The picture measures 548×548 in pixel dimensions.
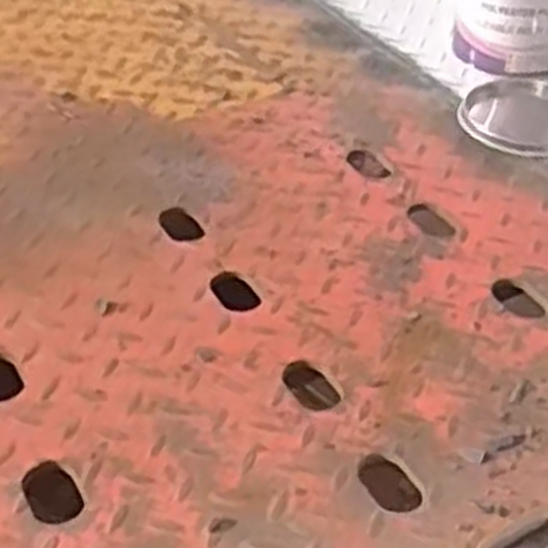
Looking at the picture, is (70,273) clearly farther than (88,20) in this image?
No

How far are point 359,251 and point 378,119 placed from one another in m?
0.231

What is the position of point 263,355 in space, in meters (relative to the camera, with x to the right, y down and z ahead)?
(-0.008, 0.064, 0.765)

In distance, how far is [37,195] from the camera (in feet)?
3.110

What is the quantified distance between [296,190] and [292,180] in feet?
0.071

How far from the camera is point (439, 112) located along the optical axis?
41.38 inches

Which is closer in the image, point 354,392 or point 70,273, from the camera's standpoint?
point 354,392

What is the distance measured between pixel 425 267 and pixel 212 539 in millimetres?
323

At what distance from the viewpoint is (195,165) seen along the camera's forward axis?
3.225 feet

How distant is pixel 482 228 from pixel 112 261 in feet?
1.076

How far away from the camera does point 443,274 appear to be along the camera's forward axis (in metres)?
0.832

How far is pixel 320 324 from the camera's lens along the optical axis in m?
0.789

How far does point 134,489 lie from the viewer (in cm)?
66.8

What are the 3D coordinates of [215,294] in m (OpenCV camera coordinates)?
(-0.048, 0.018, 0.822)

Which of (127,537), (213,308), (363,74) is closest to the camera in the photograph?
(127,537)

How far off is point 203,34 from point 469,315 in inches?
22.74

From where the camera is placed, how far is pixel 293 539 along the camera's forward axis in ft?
2.057

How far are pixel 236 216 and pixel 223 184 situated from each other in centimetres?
5.4

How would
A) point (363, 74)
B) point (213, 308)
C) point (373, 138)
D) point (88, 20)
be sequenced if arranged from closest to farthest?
point (213, 308) → point (373, 138) → point (363, 74) → point (88, 20)

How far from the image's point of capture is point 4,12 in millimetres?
1275

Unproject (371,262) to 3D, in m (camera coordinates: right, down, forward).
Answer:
(0.085, -0.010, 0.850)

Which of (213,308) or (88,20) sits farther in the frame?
(88,20)

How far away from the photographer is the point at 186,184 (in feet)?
3.141
